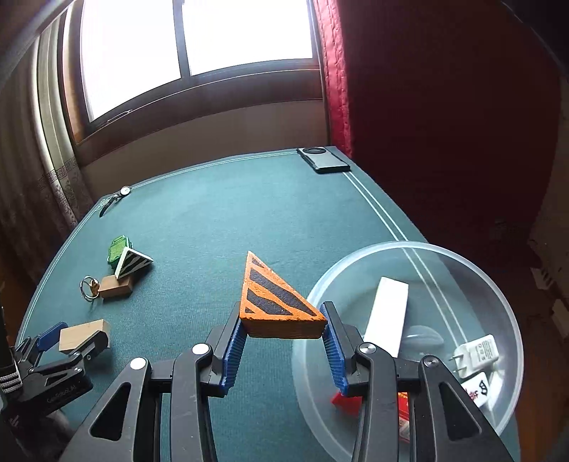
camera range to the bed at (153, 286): not found
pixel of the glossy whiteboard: not in this picture
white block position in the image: (388, 316)
